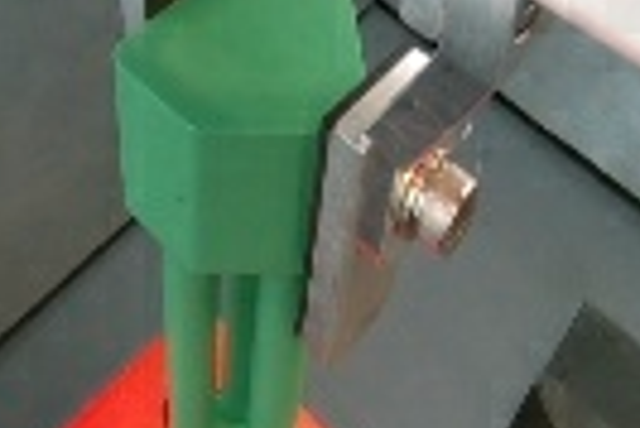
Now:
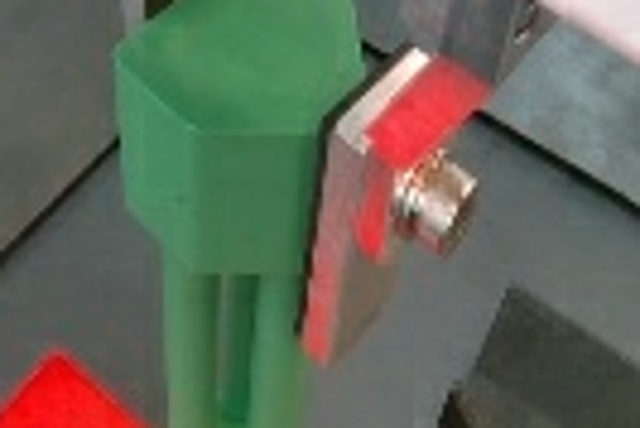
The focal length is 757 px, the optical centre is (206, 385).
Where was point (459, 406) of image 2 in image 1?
[540, 398]
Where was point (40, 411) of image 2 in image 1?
hidden
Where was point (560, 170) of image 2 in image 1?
[633, 207]
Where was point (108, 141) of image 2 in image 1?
hidden
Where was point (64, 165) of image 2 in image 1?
hidden
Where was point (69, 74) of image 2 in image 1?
hidden
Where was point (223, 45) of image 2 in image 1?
moved
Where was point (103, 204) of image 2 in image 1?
hidden
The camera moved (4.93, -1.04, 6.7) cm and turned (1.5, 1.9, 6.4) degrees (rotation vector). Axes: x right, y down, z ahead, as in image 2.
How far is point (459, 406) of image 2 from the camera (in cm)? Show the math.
Match in image 1: (540, 398)
Lens distortion: small
Without the rotation = (540, 398) rotated by (-1.5, -1.9, -6.4) degrees = (511, 382)
Disparity in x = 511 - 459 = 52 px
Pixels from centre = 511 - 206 = 305 px
Depth = (focal length * move right - pixels from centre * move ahead) / disparity = (757 * 4.93 - 305 * 6.7) / 52 = (3732.01 - 2043.5) / 52 = 1688.51 / 52 = 32.5 cm
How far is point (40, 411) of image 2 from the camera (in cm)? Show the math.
Match in image 1: hidden, so can't triangulate
Depth by eye ≈ 33.6 cm
